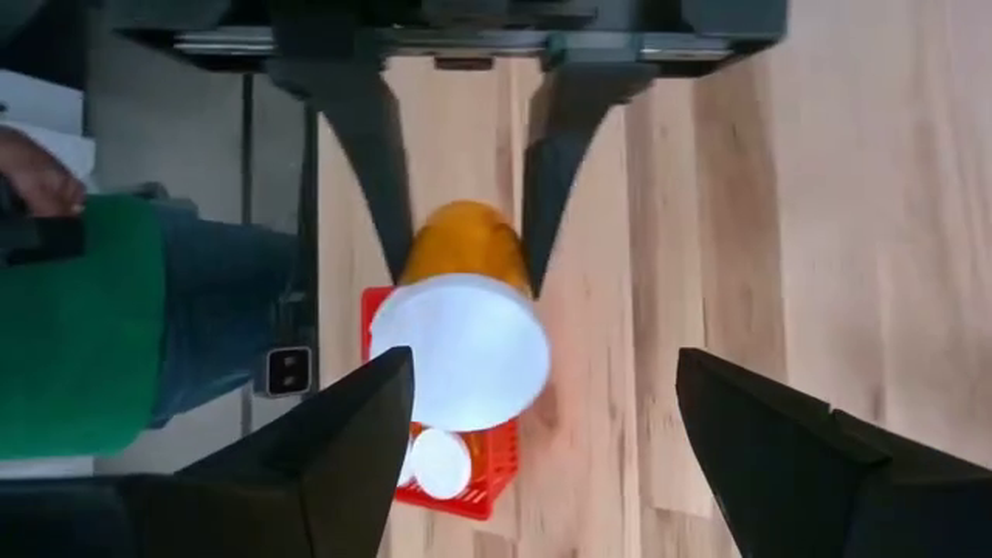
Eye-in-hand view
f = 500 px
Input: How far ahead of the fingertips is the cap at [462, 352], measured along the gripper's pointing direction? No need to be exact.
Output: 1 centimeter
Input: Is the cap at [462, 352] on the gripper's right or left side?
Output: Left
